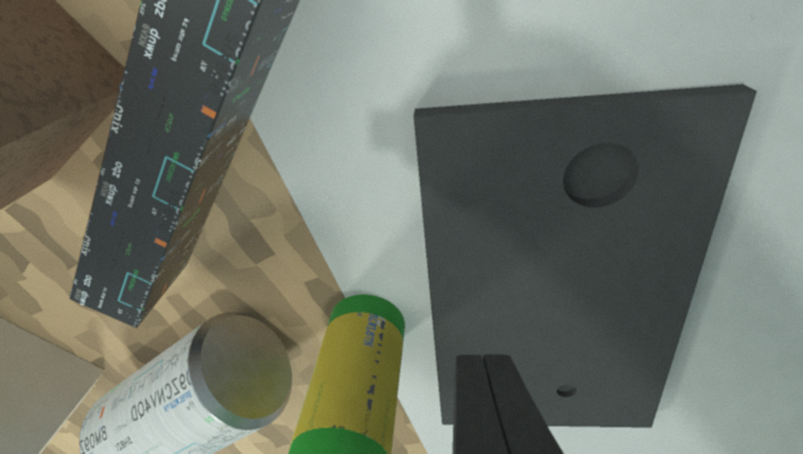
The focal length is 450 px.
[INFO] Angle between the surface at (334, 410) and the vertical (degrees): 0 degrees
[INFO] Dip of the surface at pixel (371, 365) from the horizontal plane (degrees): 90 degrees
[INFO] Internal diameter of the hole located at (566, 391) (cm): 1.2 centimetres
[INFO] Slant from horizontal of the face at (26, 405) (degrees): 90 degrees
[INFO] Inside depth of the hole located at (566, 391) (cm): 0.4 centimetres
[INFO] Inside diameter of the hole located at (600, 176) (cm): 3.1 centimetres
